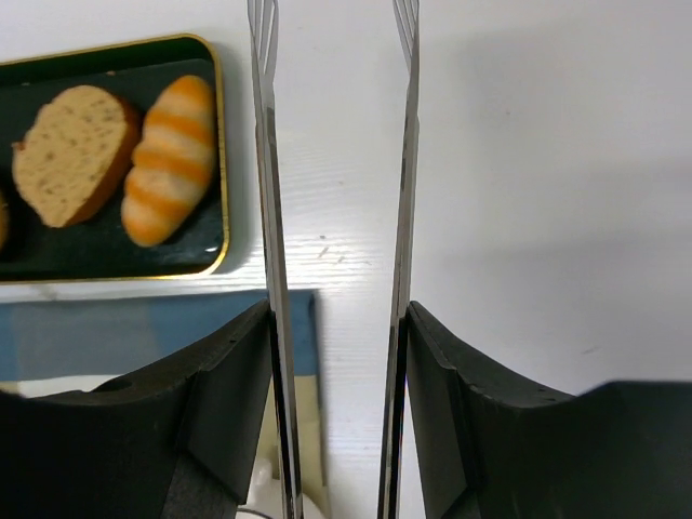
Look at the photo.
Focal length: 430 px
Input: Which way should the camera pan to bring the striped golden roll to the middle of the frame: left or right?
Output: left
Input: Would turning the camera to the right make the striped golden roll drift toward the edge of the frame?
Output: yes
